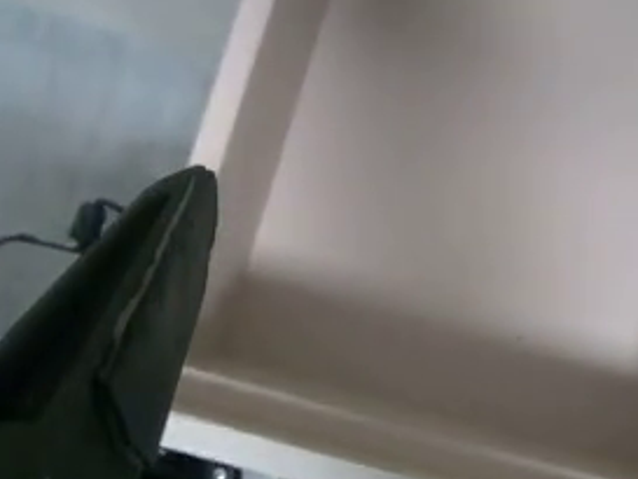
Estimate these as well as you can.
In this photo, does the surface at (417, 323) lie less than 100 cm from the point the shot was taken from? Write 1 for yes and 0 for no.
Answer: 1
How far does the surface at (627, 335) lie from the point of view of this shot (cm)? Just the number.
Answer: 53.3
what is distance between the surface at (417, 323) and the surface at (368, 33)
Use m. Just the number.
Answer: 0.220
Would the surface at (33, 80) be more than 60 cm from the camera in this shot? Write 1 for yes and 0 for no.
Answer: 1
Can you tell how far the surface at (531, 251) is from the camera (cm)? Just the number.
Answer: 55.4
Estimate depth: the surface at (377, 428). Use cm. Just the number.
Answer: 41.5
